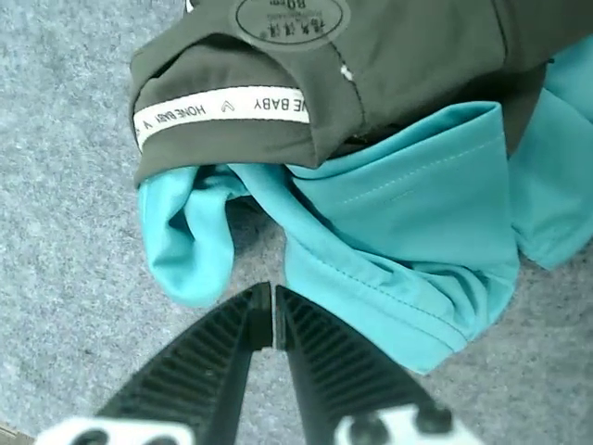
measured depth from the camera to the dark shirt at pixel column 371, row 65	13.1 centimetres.
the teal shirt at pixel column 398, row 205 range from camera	15.0 centimetres.
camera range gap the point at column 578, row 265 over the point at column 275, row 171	4.3 centimetres.
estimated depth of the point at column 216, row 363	9.5 centimetres.
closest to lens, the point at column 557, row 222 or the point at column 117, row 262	The point at column 557, row 222.
